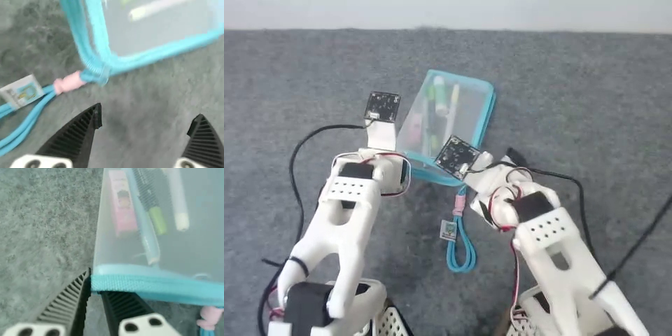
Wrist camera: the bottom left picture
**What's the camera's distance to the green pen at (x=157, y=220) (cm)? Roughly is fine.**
Roughly 16 centimetres.

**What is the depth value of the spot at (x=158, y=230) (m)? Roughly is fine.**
Roughly 0.16 metres.

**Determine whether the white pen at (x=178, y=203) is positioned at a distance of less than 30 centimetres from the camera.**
Yes.

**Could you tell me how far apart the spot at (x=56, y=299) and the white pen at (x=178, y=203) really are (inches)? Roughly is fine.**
Roughly 6 inches.

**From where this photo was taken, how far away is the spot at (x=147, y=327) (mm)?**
Roughly 66 millimetres.

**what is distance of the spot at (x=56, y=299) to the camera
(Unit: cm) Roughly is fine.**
Roughly 9 centimetres.

